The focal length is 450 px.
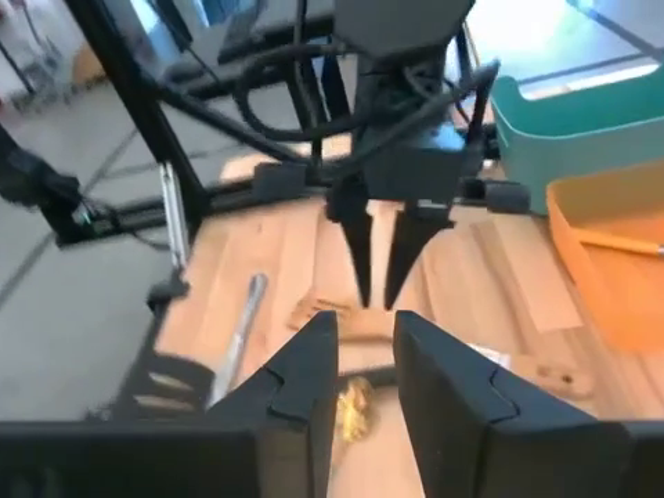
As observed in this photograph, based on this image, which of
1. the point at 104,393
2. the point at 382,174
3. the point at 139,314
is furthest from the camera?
the point at 139,314

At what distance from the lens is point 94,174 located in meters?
3.218

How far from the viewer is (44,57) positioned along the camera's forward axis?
4.950 m

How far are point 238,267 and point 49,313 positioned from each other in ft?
6.262

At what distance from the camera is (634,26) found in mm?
2801

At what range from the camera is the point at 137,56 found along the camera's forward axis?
586 mm

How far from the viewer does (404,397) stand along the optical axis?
9.6cm

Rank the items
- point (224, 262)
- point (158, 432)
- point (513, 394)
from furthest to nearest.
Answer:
point (224, 262) → point (513, 394) → point (158, 432)

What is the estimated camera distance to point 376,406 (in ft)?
1.352

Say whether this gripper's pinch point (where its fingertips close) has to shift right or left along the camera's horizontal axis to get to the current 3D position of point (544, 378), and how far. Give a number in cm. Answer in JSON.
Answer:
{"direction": "right", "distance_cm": 17.2}

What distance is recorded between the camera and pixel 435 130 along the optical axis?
0.252m

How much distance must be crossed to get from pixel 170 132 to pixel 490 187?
506mm

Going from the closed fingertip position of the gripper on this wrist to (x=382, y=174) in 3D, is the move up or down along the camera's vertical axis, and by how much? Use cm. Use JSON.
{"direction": "up", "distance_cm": 6.3}

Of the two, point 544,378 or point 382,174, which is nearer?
point 382,174

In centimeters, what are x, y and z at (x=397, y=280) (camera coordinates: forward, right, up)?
(31.8, 4.6, -2.2)

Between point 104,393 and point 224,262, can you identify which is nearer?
point 224,262

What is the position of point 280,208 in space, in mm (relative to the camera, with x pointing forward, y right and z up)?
(701, -81, 64)

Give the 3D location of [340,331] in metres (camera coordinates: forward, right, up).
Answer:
(0.481, 0.010, -0.088)

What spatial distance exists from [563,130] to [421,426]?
639 mm

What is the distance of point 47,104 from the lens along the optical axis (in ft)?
16.517

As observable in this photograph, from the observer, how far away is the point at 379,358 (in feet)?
1.474

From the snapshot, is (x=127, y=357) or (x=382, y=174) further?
(x=127, y=357)

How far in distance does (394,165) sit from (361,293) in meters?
0.104

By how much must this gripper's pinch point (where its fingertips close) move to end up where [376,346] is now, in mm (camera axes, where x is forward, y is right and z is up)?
(352, 37, -81)

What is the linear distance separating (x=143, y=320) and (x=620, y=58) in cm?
287.8

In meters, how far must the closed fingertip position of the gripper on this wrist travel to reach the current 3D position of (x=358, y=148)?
0.184

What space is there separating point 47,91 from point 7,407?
177.99 inches
